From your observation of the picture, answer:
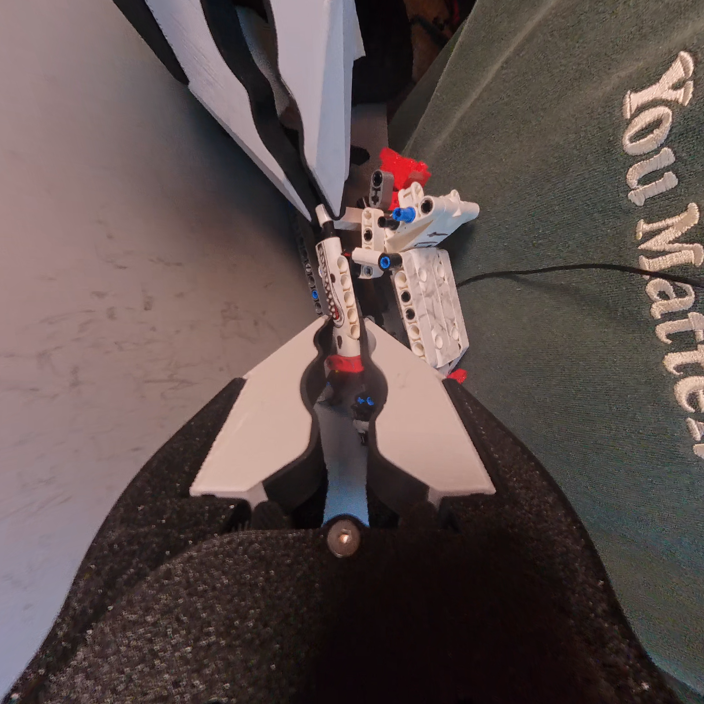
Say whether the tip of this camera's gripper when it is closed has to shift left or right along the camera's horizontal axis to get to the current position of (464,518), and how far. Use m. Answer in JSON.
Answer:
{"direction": "right", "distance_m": 0.023}

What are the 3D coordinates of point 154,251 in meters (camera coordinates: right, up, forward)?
(-0.091, 0.046, 0.135)

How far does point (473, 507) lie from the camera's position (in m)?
0.061

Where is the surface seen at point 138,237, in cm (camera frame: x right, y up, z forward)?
(-9.5, 5.1, 13.1)

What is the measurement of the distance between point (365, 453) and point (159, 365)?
15.7 cm

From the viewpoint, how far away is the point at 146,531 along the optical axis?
0.057 meters

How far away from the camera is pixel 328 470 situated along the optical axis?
0.208m

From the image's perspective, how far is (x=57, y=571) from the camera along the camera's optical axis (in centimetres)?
11.3

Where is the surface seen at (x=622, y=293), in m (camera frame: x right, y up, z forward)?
(0.109, 0.023, 0.119)

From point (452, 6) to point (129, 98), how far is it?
7.242 ft

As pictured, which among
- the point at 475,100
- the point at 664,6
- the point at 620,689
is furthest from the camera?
the point at 475,100

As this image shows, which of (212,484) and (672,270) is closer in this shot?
(212,484)

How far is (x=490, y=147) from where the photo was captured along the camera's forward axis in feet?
0.498

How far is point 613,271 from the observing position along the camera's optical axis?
12.0 centimetres

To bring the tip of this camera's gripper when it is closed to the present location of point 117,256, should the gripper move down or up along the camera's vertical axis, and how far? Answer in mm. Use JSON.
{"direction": "up", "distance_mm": 27}

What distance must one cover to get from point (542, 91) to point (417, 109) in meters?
0.118

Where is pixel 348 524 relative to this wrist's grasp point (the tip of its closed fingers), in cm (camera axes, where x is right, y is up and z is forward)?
(-0.1, -4.8, -9.6)

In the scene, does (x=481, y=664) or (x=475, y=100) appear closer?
(x=481, y=664)

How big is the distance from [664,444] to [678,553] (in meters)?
0.046

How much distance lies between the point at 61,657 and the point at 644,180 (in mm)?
196

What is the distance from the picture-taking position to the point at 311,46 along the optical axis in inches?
3.58

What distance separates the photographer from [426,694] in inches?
1.46

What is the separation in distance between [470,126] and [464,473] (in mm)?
178

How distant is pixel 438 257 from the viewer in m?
0.148

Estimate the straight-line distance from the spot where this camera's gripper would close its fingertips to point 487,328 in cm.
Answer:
7.7

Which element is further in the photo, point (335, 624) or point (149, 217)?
point (149, 217)

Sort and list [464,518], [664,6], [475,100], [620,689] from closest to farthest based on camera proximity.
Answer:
[620,689], [464,518], [664,6], [475,100]
